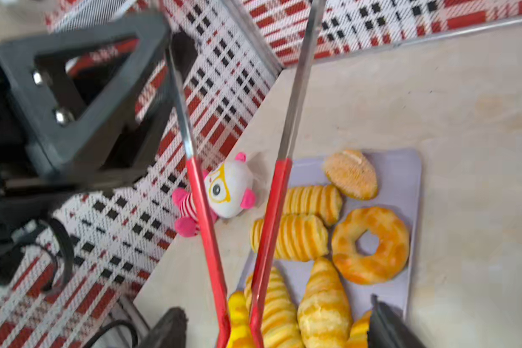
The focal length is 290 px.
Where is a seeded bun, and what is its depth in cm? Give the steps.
Pixel: (351, 174)
Edges: (333, 154), (375, 196)
Apparent size = sqrt((375 - 333)**2 + (196 - 154)**2) = 59 px
Actual size ~ 8.9 cm
Distance = focal length * actual size / apparent size = 290 * 8.9 / 59 = 43.7 cm
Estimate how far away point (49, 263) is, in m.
0.582
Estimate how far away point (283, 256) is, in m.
0.440
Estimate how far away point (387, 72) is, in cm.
59.3
